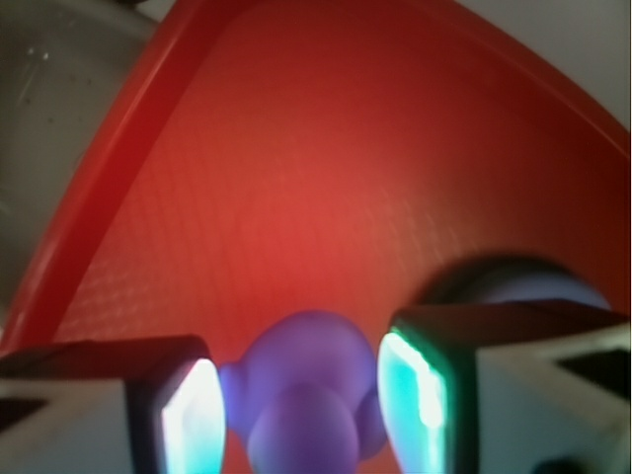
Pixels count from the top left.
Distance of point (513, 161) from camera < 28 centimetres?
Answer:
yes
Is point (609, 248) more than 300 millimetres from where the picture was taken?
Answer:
no
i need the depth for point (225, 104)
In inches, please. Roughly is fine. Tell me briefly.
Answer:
Seen from the camera, point (225, 104) lies at a depth of 6 inches.
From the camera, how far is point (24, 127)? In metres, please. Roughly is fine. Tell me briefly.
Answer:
Along the camera's viewing axis, point (24, 127) is 0.23 metres out.
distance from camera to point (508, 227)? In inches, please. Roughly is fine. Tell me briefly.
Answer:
Point (508, 227) appears at a camera distance of 6 inches.
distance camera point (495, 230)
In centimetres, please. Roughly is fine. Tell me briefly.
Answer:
Point (495, 230) lies at roughly 14 centimetres from the camera.
